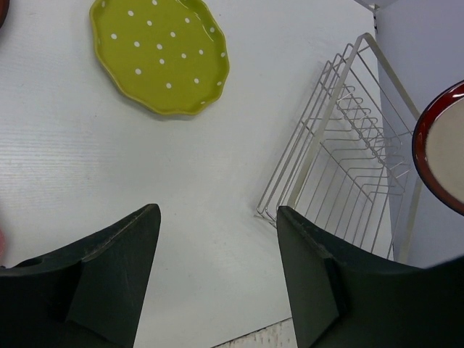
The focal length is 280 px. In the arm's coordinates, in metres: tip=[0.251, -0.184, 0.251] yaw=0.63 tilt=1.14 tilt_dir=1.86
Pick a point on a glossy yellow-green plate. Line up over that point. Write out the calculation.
Glossy yellow-green plate: pixel (160, 48)
Going straight down, the gripper lands at: (109, 214)
Offset right in the image: about 0.047 m
Offset up in the image: about 0.228 m
Image right, in the arm's axes = (cos(yaw), sin(yaw)) = (cos(0.63), sin(0.63)) = (0.808, 0.589)
Image up, in the arm's axes = (-sin(yaw), cos(yaw)) = (-0.589, 0.808)
Move = offset right * image right + offset up * image up = 0.047 * (0.808, 0.589) + 0.228 * (-0.589, 0.808) = (-0.096, 0.212) m
New position = tip + move = (0.251, -0.184) + (-0.096, 0.212) = (0.155, 0.028) m
Distance to move = sqrt((-0.096)^2 + 0.212^2) = 0.233 m
Lined up already (within 0.02 m)? 0.233 >= 0.02, so no
